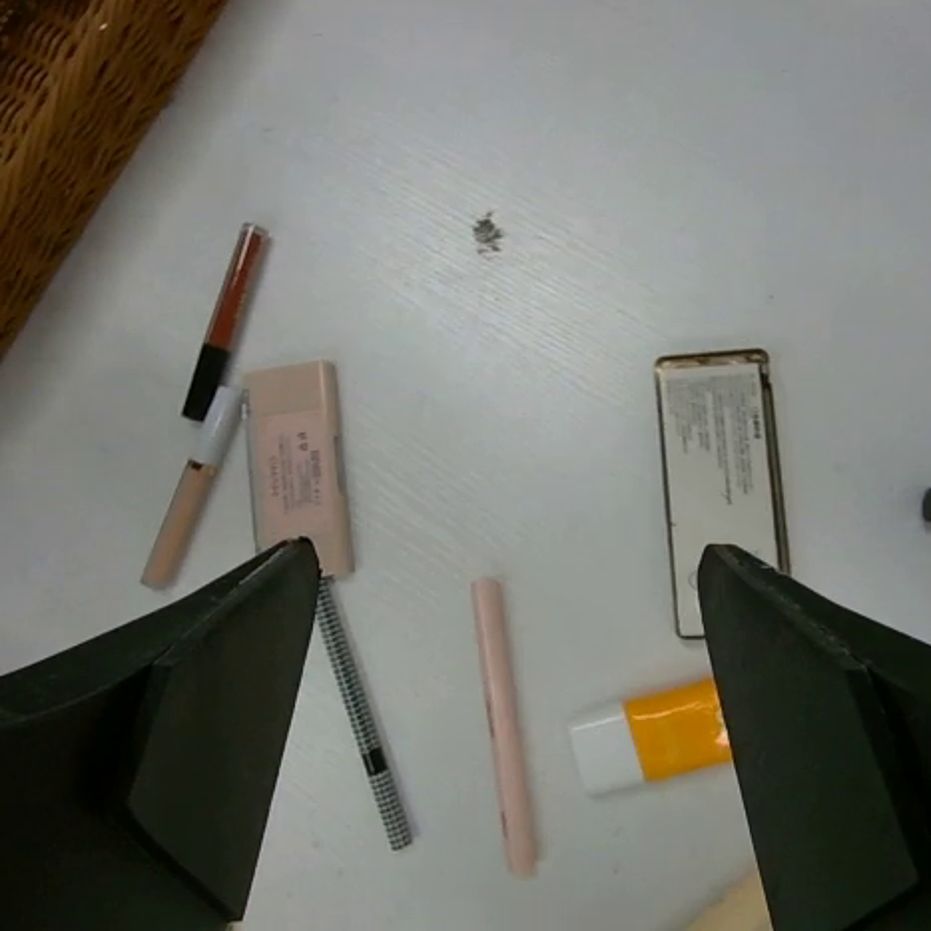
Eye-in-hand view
Looking through the camera, which side of the checkered pencil seen at [365, 722] does the red-brown pencil seen at [222, 313] sit on, right or left?
(A) right (B) left
-> (B) left
Suppose the pink compact gets nudged to the left in the picture; would it end up more centred?
(A) no (B) yes
-> (A) no
If a robot misplaced the red-brown pencil seen at [222, 313] onto the checkered pencil seen at [365, 722]'s location, which direction in the image fixes it, left or right?
(A) left (B) right
-> (A) left
Were the photo reflected across its horizontal midline, where would the orange tube end up, right or left?
(A) right (B) left
-> (A) right
Would the centre of the photo get closer to the orange tube if the orange tube were nudged slightly rightward?
(A) no (B) yes
-> (A) no
If I poke the pink compact on its left side, will it slide toward the centre of the photo?
(A) no (B) yes
-> (B) yes
